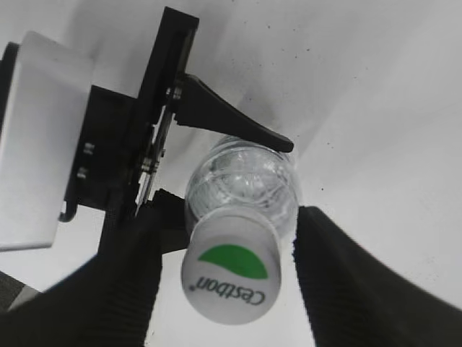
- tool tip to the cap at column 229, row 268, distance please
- 1.8 centimetres.
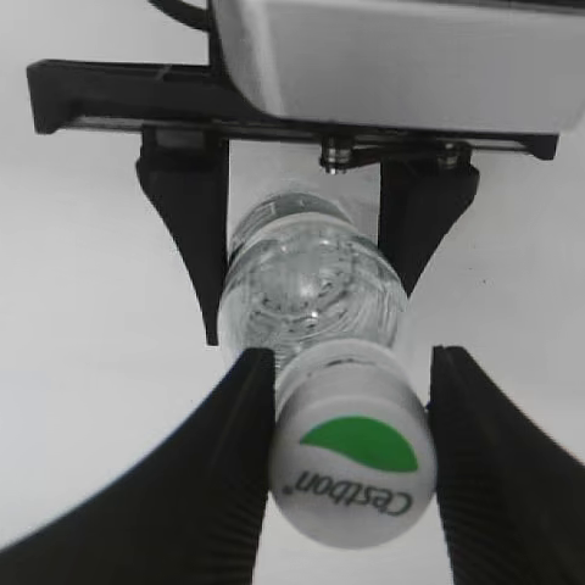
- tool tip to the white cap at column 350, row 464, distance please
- 1.9 centimetres.
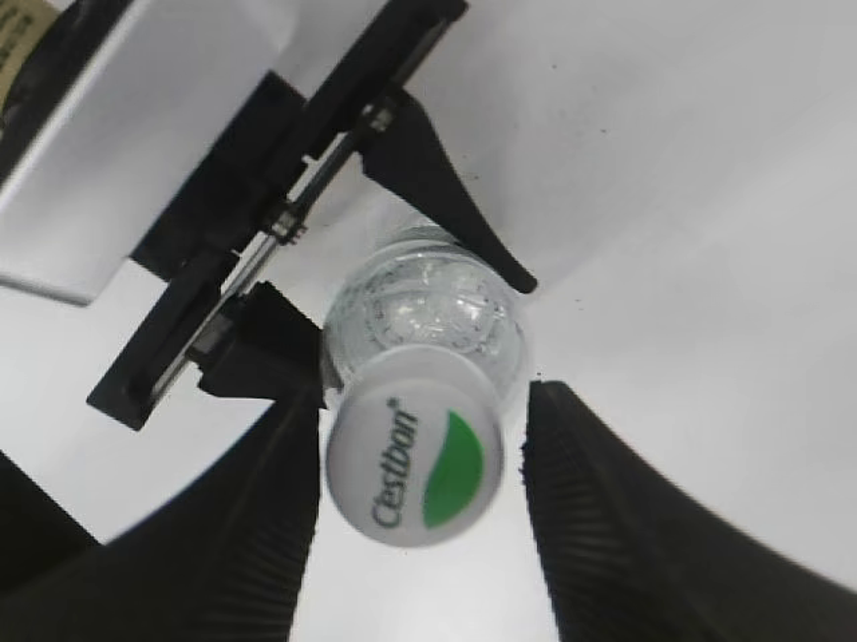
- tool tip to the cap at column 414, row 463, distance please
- 1.5 centimetres.
